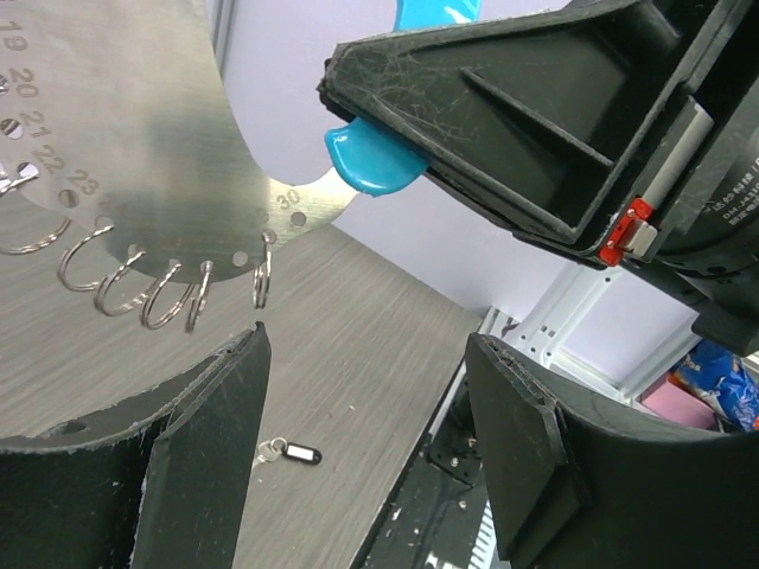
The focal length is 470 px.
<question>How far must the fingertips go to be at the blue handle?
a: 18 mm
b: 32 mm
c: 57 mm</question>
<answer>c</answer>
